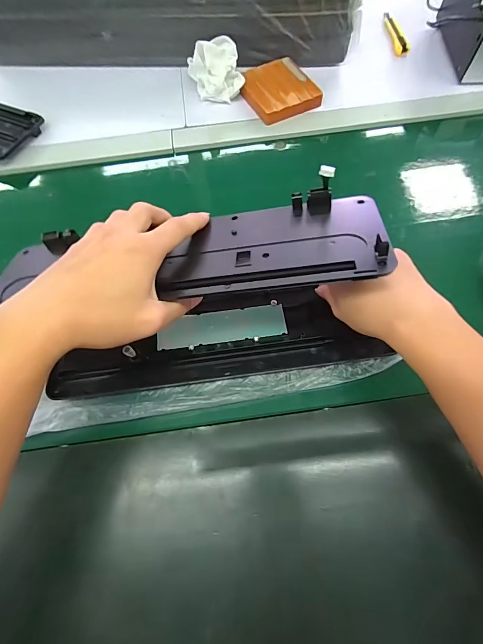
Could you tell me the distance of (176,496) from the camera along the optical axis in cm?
31.3

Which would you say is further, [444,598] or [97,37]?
[97,37]

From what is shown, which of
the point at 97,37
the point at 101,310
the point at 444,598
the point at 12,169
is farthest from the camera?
the point at 97,37

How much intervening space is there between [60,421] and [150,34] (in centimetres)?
60.8

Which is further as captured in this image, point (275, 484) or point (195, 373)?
point (195, 373)

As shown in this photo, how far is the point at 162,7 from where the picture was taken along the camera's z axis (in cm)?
52.3

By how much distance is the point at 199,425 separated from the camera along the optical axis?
33.5cm

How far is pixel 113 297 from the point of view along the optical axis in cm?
24.1

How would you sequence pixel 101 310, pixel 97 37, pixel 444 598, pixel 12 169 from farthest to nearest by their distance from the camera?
pixel 97 37
pixel 12 169
pixel 444 598
pixel 101 310

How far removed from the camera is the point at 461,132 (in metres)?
0.64

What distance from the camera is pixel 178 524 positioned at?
304 mm

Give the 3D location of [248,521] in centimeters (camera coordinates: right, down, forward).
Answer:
(0.6, 17.5, 30.2)

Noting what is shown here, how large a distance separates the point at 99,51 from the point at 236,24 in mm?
239

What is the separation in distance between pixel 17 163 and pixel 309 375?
0.52m

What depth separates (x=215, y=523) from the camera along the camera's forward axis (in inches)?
11.94

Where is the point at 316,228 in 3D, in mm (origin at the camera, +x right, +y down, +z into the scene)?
(65, -81, 297)

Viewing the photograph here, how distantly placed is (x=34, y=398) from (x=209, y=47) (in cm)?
51.4

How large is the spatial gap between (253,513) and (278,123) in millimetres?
520

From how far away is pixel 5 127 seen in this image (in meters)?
0.53

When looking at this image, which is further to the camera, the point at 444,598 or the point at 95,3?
the point at 95,3

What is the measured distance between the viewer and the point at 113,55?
23.26 inches

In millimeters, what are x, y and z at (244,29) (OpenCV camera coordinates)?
(5, -457, 538)

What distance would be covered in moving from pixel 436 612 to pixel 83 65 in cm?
87.9
